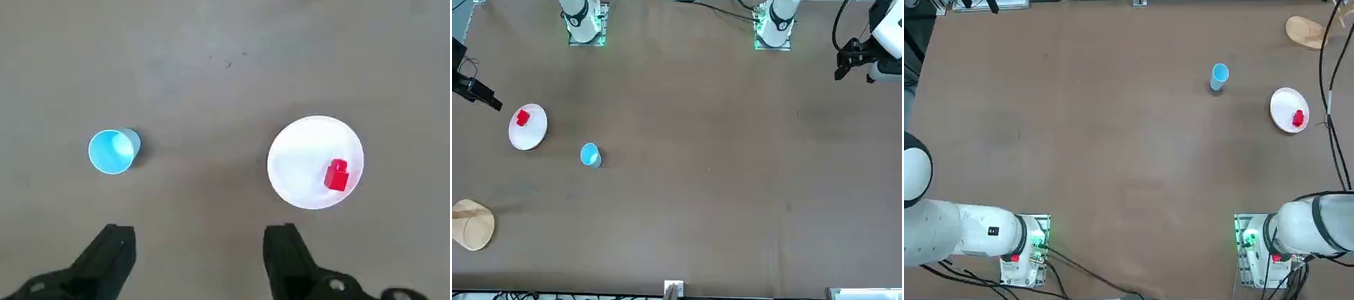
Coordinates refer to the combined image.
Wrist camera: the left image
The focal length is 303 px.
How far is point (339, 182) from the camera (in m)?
0.57
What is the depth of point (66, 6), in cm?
53.8
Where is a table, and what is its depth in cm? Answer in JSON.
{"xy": [204, 85], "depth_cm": 56.4}
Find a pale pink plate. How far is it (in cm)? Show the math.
Pixel: (297, 163)
Opposite edges: (267, 163), (363, 163)
Span in the image = 363 − 267 = 96 px
Physical span ≈ 18.6 cm
Distance from the camera = focal length × physical span / span in the image = 303 × 18.6 / 96 = 58.7 cm
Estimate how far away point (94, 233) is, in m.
0.62
